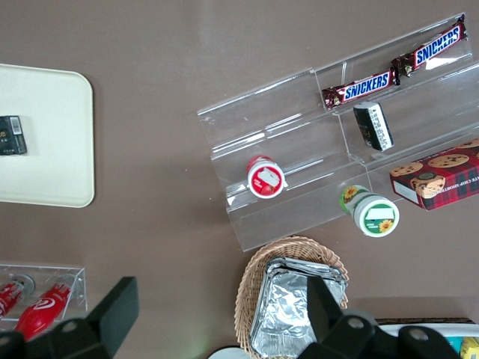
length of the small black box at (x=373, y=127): 7.8 centimetres
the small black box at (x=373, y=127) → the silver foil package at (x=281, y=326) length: 39.5 centimetres
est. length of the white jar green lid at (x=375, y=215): 8.6 centimetres
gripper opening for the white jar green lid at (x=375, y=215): 4.6 centimetres
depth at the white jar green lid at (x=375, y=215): 36.6 centimetres
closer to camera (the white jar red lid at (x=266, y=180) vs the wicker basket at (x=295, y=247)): the white jar red lid
